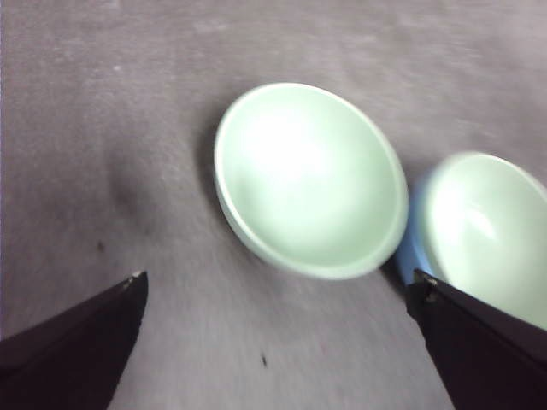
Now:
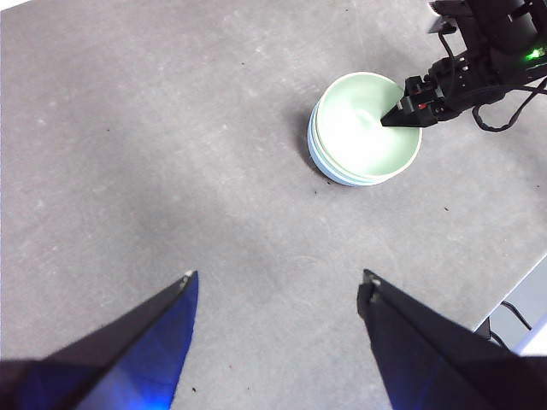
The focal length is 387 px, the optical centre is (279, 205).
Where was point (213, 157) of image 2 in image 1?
[354, 65]
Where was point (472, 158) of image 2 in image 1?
out of view
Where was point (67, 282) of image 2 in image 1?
[121, 121]
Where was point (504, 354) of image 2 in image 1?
on the gripper
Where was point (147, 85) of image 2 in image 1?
out of view
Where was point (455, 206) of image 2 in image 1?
out of view
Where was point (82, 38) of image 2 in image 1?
out of view
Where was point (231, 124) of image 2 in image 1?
[382, 39]
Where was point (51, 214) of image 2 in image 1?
[128, 24]
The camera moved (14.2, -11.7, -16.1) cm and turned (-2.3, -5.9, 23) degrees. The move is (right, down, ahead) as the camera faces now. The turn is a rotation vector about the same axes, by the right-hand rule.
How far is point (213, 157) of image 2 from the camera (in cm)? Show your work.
Same point in image 1: (354, 65)
Lens distortion: small
Without the rotation = (354, 65) rotated by (2.3, 5.9, -23) degrees = (330, 18)
Shift in y = 18 - 157 = -139 px
Pixels from centre = 18 - 205 = -187 px
Depth = (focal length * move down - pixels from centre * move ahead) / shift = (387 * (-11.7) - (-187) * (-16.1)) / (-139) = (-4527.9 - 3010.7) / (-139) = -7538.6 / (-139) = 54.2 cm
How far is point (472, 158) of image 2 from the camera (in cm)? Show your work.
Same point in image 1: out of view, so can't triangulate
Estimated depth ~ 59.1 cm
